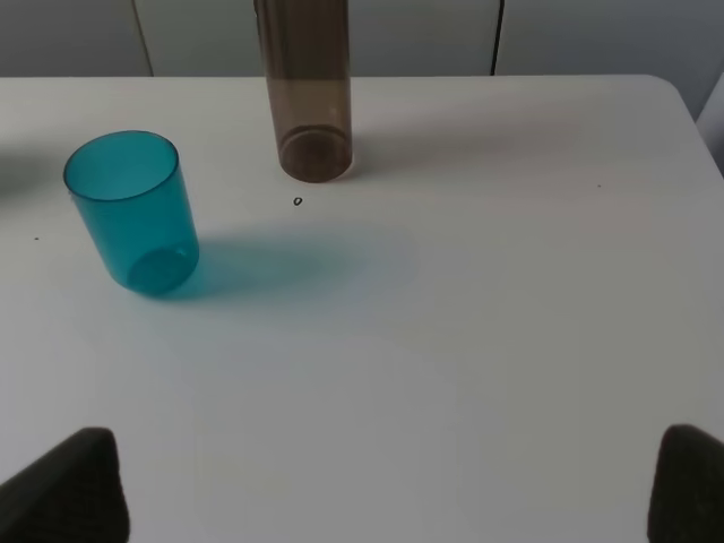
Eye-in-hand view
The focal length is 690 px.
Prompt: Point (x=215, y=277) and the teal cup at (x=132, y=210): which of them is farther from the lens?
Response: point (x=215, y=277)

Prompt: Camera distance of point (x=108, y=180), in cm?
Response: 47

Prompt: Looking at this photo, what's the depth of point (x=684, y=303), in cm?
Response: 48

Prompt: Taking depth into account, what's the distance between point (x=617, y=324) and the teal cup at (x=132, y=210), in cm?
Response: 32

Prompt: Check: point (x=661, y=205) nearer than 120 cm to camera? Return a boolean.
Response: True

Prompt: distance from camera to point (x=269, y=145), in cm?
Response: 60

